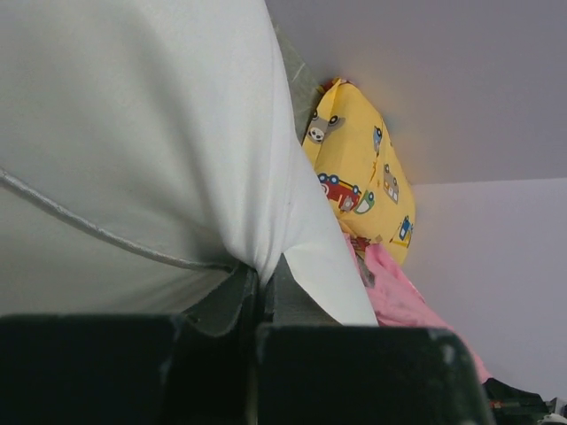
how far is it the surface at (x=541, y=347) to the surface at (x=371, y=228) Looks like 0.446 meters.
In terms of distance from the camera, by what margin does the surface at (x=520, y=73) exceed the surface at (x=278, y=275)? 0.463 meters behind.
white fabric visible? yes
